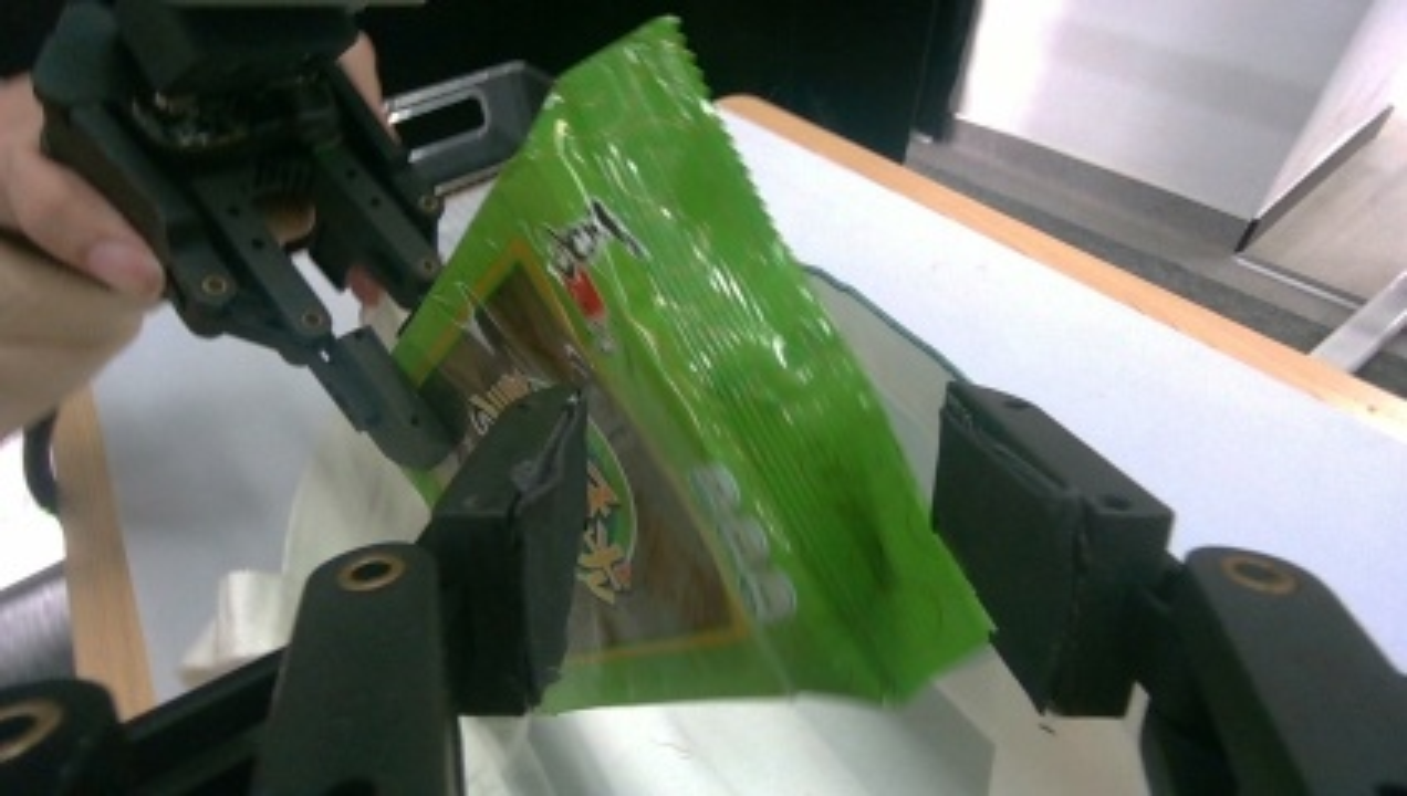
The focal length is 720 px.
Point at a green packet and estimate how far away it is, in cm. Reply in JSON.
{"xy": [768, 578], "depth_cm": 12.9}
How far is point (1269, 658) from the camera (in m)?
0.055
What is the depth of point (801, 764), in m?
0.249
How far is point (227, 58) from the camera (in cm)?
17.5
